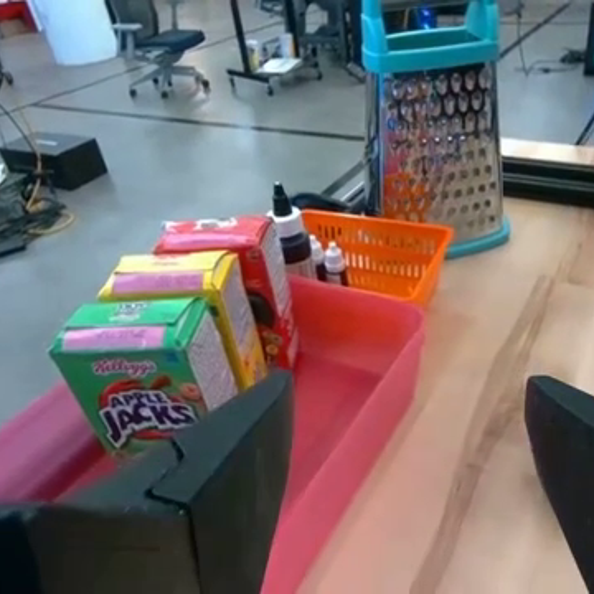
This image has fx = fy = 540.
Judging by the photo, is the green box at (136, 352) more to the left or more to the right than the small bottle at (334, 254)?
left
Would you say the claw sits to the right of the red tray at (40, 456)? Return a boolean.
true
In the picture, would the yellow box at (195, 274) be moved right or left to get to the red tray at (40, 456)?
left
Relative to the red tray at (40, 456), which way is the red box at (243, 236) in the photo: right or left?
right
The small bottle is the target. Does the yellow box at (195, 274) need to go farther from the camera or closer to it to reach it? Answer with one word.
farther
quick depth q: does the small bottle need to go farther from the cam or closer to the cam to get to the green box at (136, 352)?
closer
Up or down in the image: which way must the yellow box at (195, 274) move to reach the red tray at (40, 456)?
down
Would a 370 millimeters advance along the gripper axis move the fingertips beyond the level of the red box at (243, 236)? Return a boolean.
true
